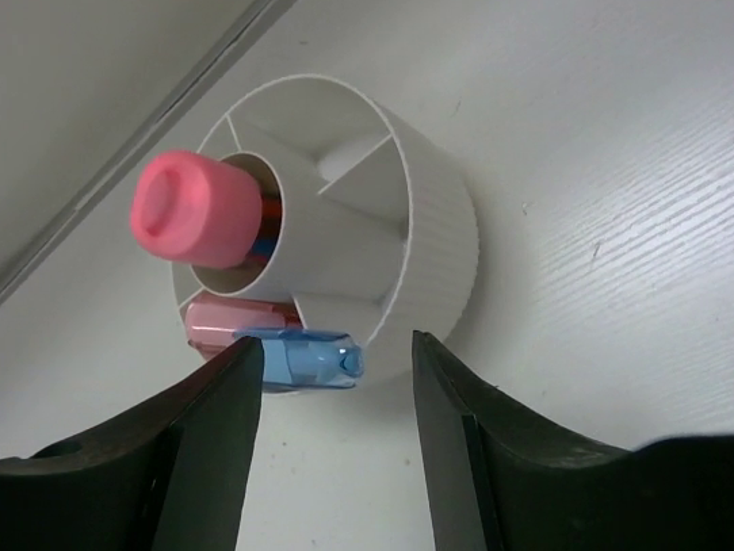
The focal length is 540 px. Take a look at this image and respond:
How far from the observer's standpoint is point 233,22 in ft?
1.462

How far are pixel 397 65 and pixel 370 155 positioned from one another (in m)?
0.136

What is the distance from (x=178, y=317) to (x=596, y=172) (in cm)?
32.2

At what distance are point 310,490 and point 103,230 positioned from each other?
1.083 feet

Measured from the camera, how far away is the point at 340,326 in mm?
232

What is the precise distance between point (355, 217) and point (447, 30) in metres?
0.149

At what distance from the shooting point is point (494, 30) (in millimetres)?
300

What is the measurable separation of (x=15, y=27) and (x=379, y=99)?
27.6 centimetres

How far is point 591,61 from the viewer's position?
0.269 m

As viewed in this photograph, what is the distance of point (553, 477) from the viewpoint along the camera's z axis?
0.043 metres

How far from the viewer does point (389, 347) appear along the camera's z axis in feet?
0.752

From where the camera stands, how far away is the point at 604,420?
245mm

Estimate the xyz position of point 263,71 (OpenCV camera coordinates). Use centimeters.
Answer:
(-7.9, -15.5, 40.4)

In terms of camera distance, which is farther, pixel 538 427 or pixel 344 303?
pixel 344 303

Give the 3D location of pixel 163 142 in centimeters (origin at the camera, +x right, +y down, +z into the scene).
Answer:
(-18.0, -11.7, 46.8)

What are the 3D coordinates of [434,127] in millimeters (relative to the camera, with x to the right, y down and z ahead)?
(39, -87, 315)

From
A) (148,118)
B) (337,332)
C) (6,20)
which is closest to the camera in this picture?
(337,332)

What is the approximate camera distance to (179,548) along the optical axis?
7.8cm

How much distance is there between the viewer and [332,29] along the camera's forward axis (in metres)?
0.369

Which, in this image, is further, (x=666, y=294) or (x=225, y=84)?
(x=225, y=84)

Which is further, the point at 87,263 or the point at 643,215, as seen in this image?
the point at 87,263

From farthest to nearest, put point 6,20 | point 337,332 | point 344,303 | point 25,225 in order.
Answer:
point 25,225 → point 6,20 → point 344,303 → point 337,332

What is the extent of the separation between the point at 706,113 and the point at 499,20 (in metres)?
0.121
